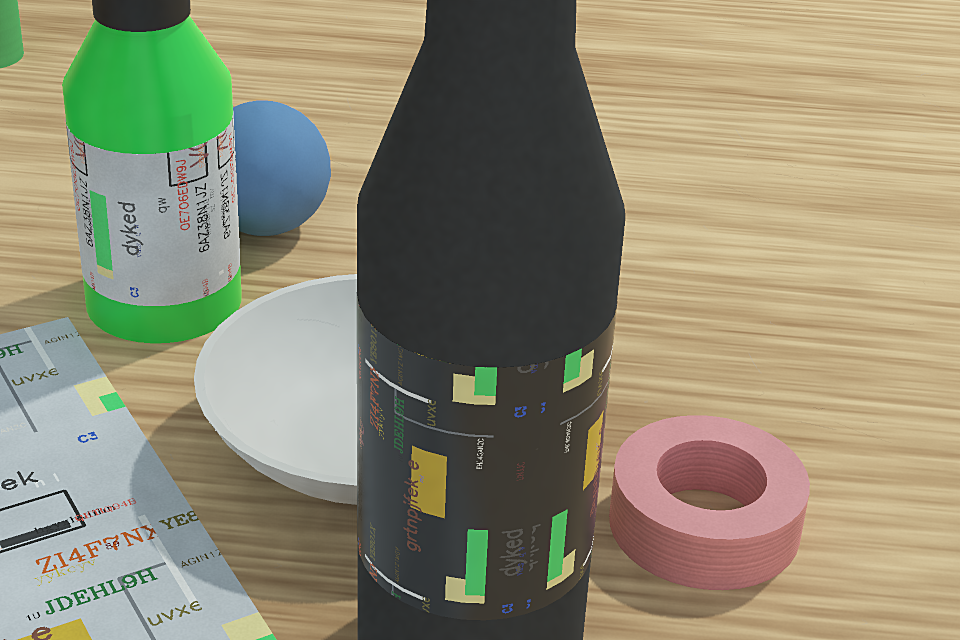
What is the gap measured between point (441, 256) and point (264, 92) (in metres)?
0.39

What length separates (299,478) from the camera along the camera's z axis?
47.4 centimetres

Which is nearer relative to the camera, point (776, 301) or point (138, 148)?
point (138, 148)

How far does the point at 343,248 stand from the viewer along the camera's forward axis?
0.63 metres

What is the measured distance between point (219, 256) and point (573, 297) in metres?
0.23

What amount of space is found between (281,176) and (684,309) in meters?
0.15

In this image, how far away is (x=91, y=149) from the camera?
0.54 metres

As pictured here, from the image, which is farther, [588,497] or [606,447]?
[606,447]

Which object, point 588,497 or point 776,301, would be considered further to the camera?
point 776,301

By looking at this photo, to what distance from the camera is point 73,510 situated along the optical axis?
499 mm

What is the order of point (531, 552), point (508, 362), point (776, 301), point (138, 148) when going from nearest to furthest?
point (508, 362) < point (531, 552) < point (138, 148) < point (776, 301)

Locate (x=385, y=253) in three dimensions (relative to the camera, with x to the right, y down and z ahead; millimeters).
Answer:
(-20, -14, 366)

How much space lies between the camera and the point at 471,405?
0.38m

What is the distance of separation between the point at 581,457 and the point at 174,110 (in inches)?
7.86

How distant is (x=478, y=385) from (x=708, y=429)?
15.7 centimetres

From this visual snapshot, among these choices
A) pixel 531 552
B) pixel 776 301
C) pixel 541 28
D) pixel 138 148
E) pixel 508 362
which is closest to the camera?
pixel 541 28

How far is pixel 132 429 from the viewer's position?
0.53m

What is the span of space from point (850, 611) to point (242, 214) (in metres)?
0.26

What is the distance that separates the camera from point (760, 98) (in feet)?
2.43

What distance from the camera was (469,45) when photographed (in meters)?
0.34

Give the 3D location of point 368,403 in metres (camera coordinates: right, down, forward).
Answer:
(-0.026, 0.019, 0.395)

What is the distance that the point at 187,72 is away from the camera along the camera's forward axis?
52.9 centimetres

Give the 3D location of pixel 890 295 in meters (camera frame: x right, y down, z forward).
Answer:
(0.147, -0.009, 0.614)
